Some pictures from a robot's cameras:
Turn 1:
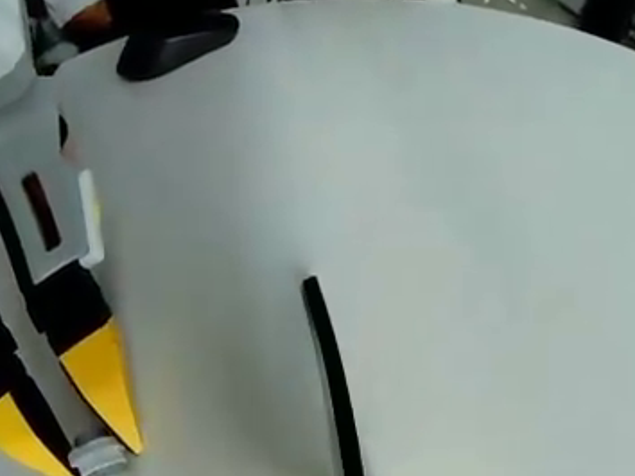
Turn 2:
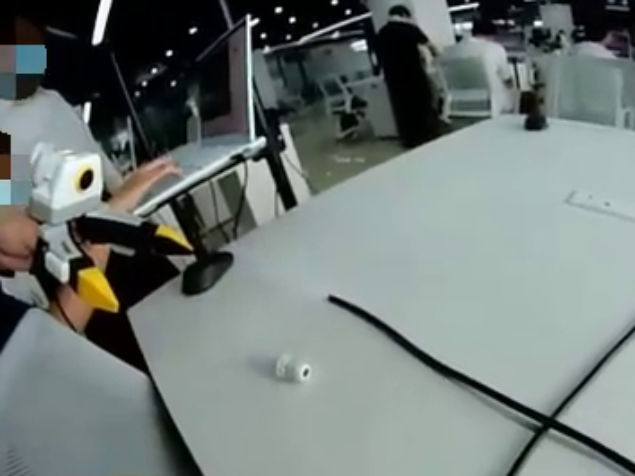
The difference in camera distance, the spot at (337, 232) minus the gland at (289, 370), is 10.1 inches.
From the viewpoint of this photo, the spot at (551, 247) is 15.3 inches away.
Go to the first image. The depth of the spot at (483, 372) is 5.1 inches.
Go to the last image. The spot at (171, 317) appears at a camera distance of 19.7 inches.
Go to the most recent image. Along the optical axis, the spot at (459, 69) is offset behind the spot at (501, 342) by 84.5 inches.
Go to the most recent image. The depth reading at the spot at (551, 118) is 41.7 inches.
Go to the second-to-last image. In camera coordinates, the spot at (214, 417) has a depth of 4.8 inches.
